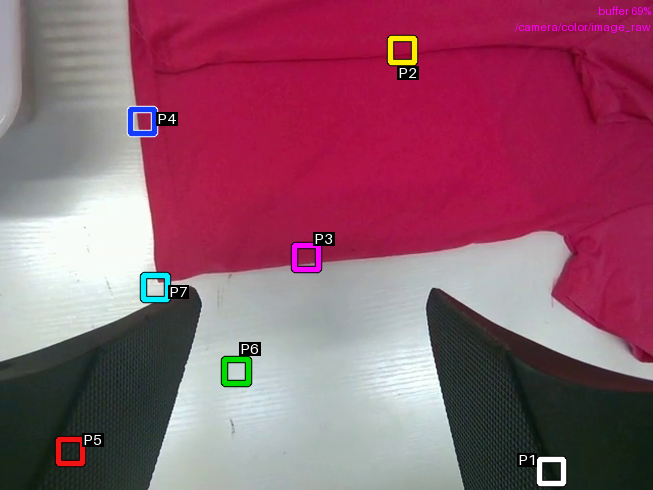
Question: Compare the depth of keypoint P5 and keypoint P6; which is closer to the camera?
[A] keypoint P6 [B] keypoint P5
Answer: B

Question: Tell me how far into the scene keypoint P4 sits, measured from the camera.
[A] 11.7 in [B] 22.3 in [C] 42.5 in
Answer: A

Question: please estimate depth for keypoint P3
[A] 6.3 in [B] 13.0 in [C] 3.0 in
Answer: B

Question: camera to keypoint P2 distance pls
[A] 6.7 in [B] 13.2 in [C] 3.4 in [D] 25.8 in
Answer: B

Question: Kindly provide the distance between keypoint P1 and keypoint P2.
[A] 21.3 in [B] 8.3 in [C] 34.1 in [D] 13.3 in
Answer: D

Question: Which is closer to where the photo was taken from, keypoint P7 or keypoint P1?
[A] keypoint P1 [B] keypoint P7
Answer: A

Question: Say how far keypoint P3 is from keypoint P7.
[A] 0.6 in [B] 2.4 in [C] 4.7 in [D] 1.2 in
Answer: C

